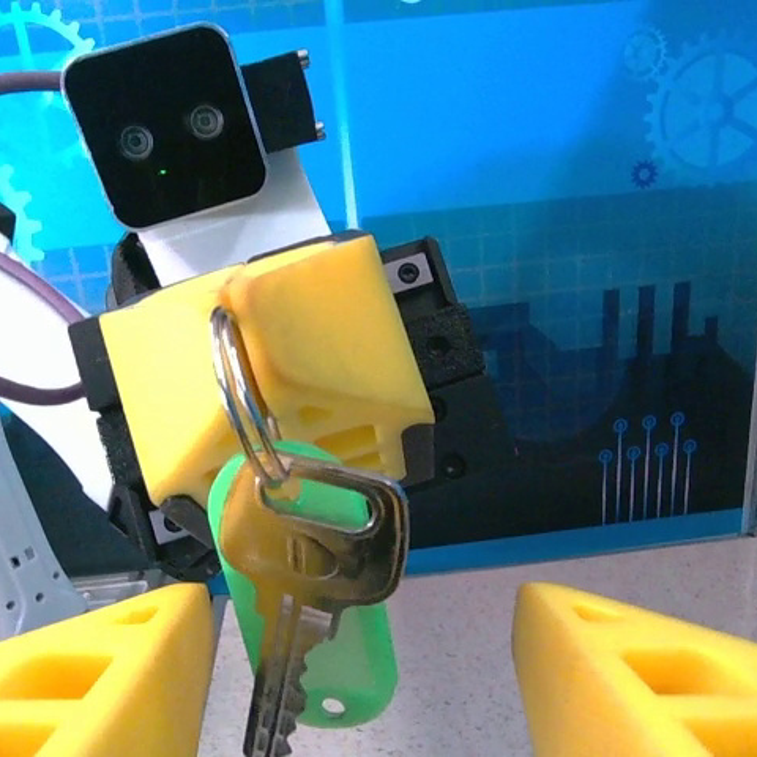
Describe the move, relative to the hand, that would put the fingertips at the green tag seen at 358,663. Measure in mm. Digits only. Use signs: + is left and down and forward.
[0, 5, -5]
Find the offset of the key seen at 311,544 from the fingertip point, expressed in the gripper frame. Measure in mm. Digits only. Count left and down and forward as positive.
[7, -19, -6]
